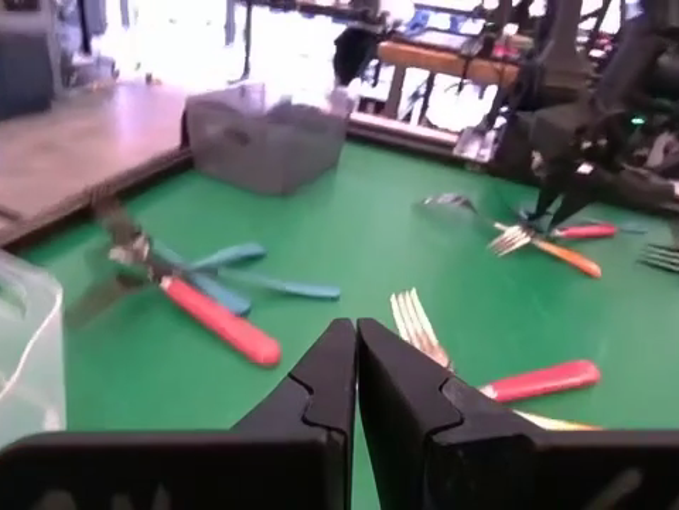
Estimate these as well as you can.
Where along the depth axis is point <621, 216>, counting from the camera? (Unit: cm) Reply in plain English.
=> Somewhere near 60.7 centimetres.
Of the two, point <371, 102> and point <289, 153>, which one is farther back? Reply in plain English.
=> Probably point <371, 102>.
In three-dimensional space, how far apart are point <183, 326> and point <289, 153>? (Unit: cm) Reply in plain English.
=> I get 24.1 centimetres.
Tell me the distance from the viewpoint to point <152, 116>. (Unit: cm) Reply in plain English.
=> Depth: 340.0 centimetres.
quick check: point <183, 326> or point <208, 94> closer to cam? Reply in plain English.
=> The closer one is point <183, 326>.
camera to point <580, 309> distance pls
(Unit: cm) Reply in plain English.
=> Looks like 40.6 centimetres.
